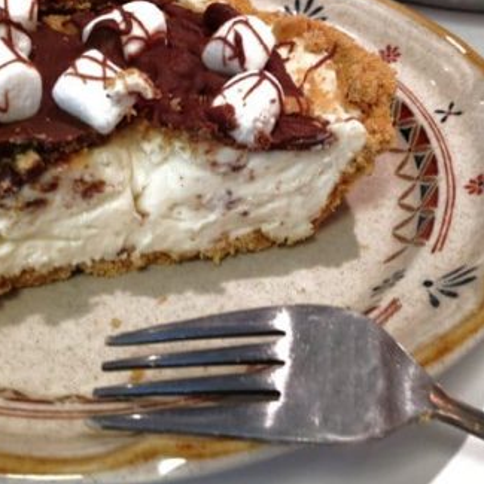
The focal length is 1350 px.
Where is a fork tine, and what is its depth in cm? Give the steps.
Pixel: (192, 386)
Edges: (94, 392), (271, 383)
Apparent size = sqrt((271 - 94)^2 + (392 - 383)^2) = 177 px
Real size ≈ 4.2 cm
Depth = focal length * real size / apparent size = 1350 * 4.2 / 177 = 32.0 cm
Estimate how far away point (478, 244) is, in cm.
36.0
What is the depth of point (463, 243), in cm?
36.5
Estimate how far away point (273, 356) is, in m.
0.32
